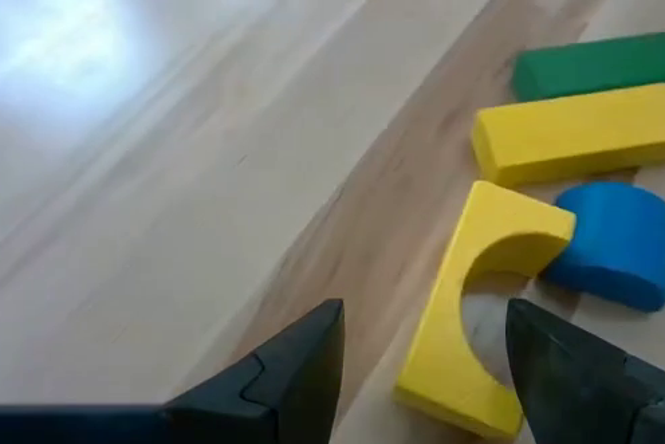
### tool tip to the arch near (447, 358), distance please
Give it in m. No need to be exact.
0.01 m.

